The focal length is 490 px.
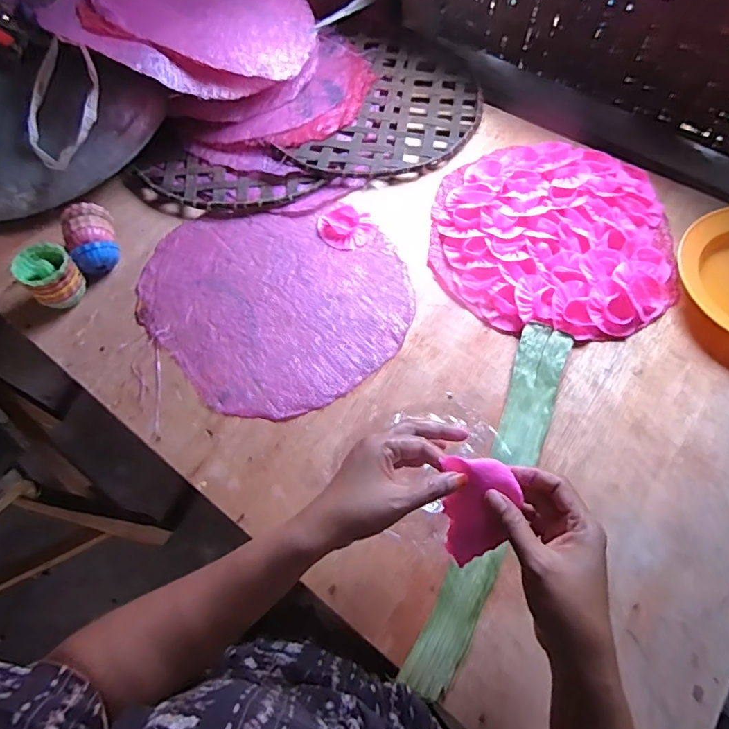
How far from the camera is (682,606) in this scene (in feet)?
1.583

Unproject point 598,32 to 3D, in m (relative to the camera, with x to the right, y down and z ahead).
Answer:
(0.386, -0.550, 0.787)

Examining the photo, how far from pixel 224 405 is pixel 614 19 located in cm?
83.9

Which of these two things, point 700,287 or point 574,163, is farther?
point 574,163

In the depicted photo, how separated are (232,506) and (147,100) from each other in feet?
2.015

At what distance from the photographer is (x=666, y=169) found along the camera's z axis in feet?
2.801

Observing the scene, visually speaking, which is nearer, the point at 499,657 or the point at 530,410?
the point at 499,657

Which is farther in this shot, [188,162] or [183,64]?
[188,162]

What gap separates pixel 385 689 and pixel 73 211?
2.184 ft

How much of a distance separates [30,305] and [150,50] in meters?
0.377

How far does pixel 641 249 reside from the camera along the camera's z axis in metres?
0.649

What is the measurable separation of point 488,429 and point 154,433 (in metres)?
0.387

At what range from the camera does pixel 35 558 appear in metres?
1.043

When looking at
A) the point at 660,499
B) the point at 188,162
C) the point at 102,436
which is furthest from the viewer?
the point at 102,436

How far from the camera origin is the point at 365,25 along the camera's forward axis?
895 millimetres

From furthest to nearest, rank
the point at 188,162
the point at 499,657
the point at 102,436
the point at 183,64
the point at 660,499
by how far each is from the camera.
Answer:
the point at 102,436
the point at 188,162
the point at 183,64
the point at 660,499
the point at 499,657

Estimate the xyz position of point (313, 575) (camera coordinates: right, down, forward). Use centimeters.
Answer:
(-5.1, 21.1, 49.9)

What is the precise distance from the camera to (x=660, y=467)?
1.788 ft

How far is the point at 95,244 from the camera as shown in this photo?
625mm

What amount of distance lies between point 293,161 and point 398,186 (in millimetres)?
165

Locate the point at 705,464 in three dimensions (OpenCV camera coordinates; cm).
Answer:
(37.3, 10.8, 54.2)

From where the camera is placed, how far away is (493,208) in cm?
68.7

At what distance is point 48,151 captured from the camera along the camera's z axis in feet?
2.211
